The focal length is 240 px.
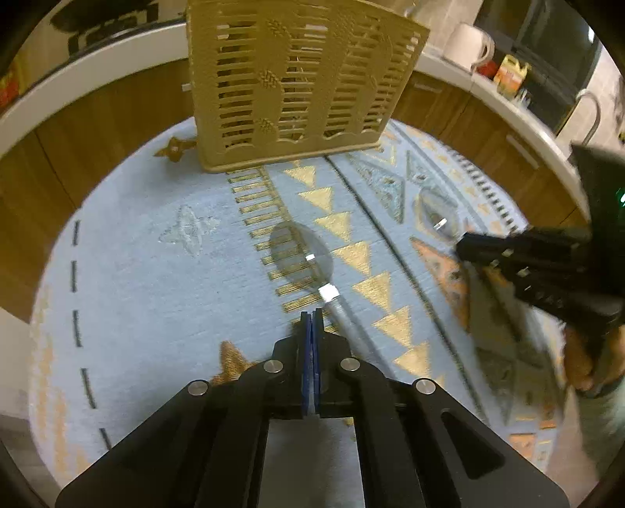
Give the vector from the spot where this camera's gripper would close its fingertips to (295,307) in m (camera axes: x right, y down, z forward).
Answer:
(-0.009, -0.007, 0.005)

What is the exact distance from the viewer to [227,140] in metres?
0.155

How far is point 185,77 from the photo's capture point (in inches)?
8.49

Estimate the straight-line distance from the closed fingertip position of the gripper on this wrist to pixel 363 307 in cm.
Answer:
3.4

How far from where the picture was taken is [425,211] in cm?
19.6

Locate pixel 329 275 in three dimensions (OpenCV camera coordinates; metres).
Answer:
(0.011, 0.010, 0.149)

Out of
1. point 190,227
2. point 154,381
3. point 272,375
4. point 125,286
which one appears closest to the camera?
point 272,375

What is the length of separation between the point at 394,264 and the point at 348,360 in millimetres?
97

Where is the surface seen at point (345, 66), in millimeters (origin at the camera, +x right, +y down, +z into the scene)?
(24, -136, 129)

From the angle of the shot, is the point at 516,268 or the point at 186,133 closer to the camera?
the point at 516,268

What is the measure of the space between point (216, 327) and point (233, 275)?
0.108 feet

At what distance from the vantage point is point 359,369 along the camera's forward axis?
7.7 cm

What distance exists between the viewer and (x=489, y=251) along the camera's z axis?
0.148m

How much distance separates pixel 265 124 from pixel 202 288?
0.402 ft

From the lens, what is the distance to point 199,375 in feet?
0.351

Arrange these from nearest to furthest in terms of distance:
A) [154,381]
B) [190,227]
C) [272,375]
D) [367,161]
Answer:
[272,375], [154,381], [190,227], [367,161]

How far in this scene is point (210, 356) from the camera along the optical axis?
11.3cm

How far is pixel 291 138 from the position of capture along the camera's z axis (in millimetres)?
176

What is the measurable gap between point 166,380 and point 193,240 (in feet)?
0.291

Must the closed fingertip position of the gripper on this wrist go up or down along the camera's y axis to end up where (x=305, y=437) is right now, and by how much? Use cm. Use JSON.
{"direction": "down", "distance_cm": 5.9}

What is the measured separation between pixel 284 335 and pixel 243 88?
155 millimetres

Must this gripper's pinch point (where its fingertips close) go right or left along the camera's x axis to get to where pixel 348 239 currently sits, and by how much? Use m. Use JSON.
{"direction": "right", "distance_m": 0.026}

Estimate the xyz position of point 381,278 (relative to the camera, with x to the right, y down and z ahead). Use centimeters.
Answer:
(4.6, 1.3, 15.5)

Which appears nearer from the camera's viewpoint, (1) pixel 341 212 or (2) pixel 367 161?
(1) pixel 341 212

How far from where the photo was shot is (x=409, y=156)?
23.6 centimetres

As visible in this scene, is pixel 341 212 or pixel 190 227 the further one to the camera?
pixel 341 212

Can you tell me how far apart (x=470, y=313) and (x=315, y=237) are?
13.5 cm
